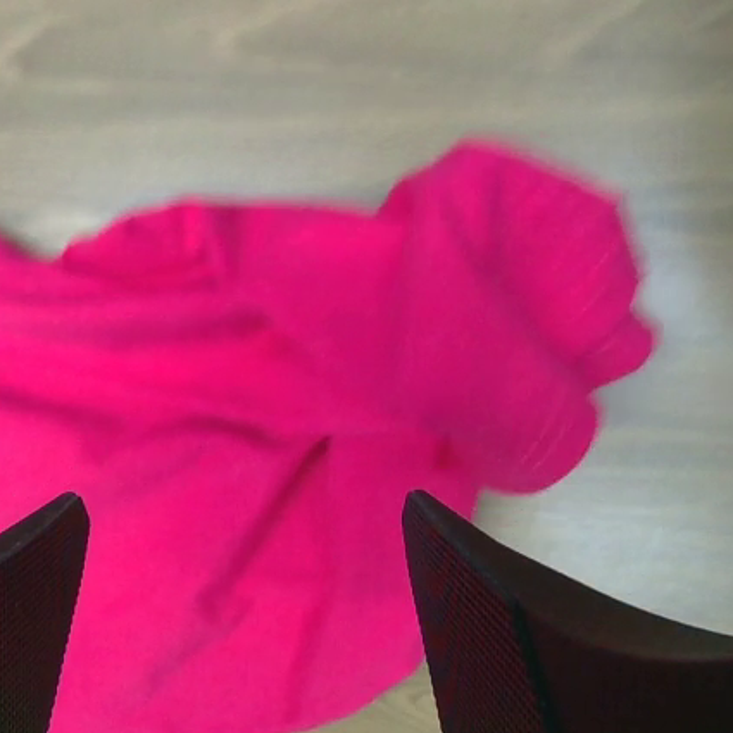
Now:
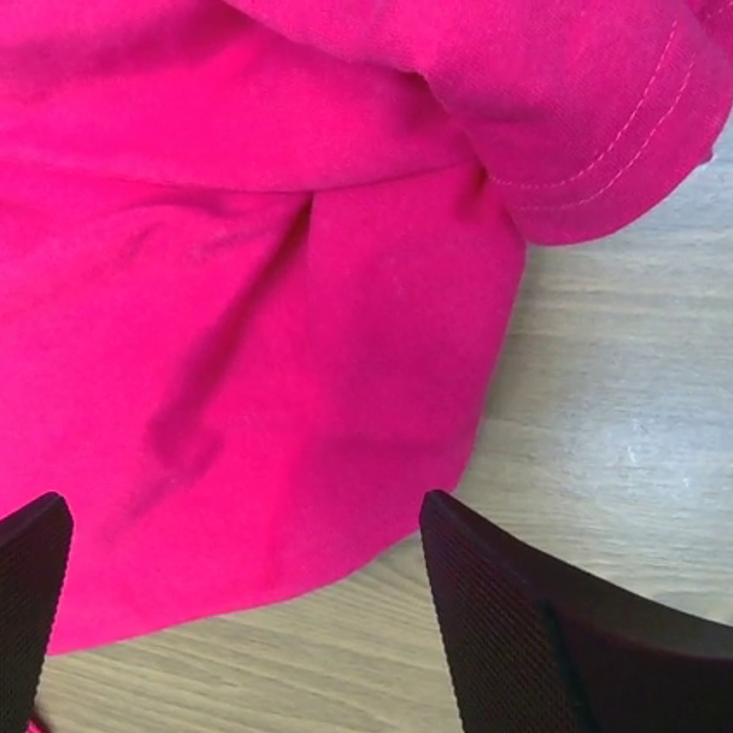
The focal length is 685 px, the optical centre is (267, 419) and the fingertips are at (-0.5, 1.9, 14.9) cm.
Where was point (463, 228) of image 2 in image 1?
[438, 469]
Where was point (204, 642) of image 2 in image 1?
out of view
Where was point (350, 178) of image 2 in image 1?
[357, 430]
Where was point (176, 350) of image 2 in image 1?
[221, 538]
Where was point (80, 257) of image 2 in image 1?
[144, 465]
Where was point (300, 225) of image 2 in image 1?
[317, 453]
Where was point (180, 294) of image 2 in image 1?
[224, 496]
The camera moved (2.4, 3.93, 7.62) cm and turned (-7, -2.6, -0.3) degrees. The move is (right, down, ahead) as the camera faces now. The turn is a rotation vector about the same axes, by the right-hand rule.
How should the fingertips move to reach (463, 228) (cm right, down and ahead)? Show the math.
Match in image 1: (438, 469)
Lens distortion: small
Corrected for the turn = (438, 469) rotated by (7, 2.6, 0.3) degrees = (471, 386)
Disparity in y = 386 − 228 = 158 px
Pixels from centre = 386 − 419 = -33 px
Depth = (focal length × move down − pixels from centre × move ahead) ÷ disparity = (685 × 3.93 − (-33) × 7.62) ÷ 158 = (2692.05 − (-251.46)) ÷ 158 = 2943.51 ÷ 158 = 18.6 cm
Right of the camera = (x − centre x) × depth ÷ focal length = (463 − 267) × 18.6 ÷ 685 = 5.3 cm
Down from the camera = (y − centre y) × depth ÷ focal length = (228 − 419) × 18.6 ÷ 685 = -5.2 cm
Offset = (right, down, depth) − fingertips = (5.3, -5.2, 18.6) − (-0.5, 1.9, 14.9) = (5.8, -7.1, 3.7) cm
Is that point where the fingertips would close? no
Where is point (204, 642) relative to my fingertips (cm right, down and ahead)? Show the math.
Match in image 1: out of view, so can't triangulate
Depth by eye ≈ 28.3 cm
Right of the camera = (x − centre x) × depth ÷ focal length = (204 − 267) × 28.3 ÷ 685 = -2.6 cm
Down from the camera = (y − centre y) × depth ÷ focal length = (642 − 419) × 28.3 ÷ 685 = 9.2 cm
Offset = (right, down, depth) − fingertips = (-2.6, 9.2, 28.3) − (-0.5, 1.9, 14.9) = (-2.1, 7.3, 13.4) cm
Is that point where the fingertips would close? no
